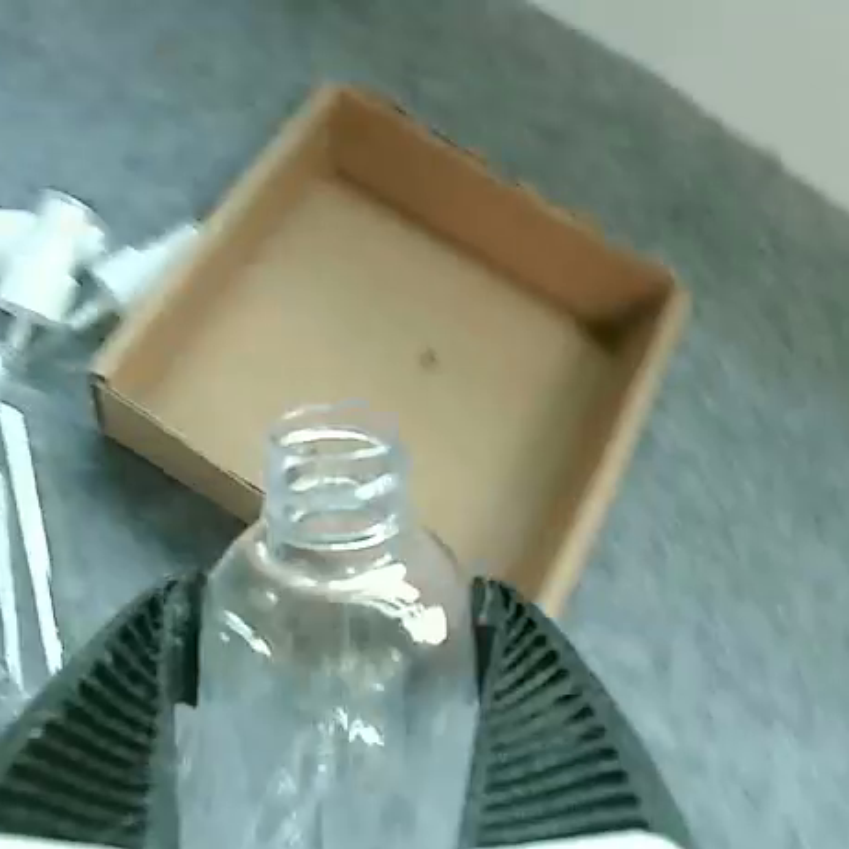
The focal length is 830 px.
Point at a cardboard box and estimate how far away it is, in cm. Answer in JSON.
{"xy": [370, 267], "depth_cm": 32.6}
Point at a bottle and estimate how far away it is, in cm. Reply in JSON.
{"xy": [337, 699], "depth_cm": 12.4}
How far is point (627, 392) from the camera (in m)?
0.289
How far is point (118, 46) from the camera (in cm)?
34.4
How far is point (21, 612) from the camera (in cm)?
24.9
